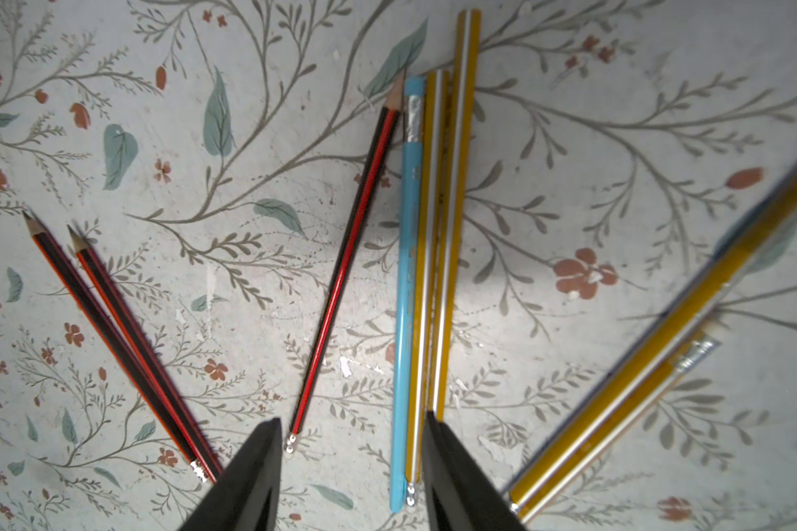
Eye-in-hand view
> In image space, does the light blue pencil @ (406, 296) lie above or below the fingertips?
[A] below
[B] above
B
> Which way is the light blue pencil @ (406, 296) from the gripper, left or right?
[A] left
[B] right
B
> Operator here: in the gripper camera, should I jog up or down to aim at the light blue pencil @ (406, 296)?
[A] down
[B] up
B
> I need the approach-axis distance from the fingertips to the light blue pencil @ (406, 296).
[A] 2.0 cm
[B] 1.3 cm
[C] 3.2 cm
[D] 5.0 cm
D
